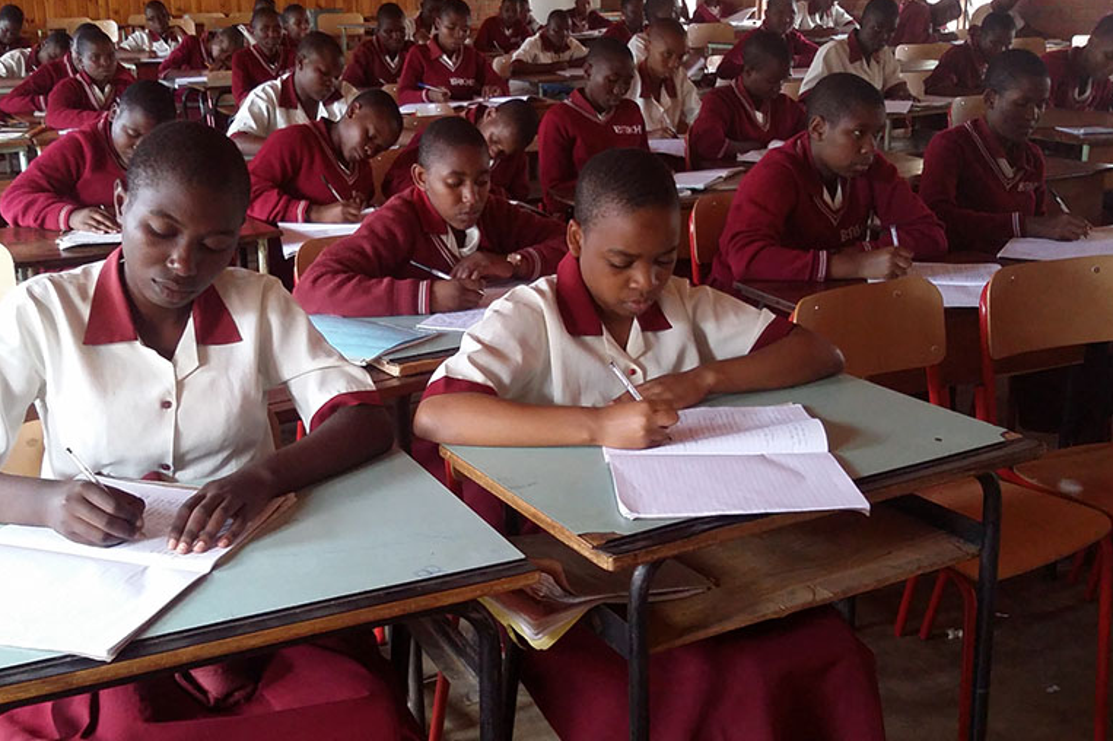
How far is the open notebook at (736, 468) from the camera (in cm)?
153.7
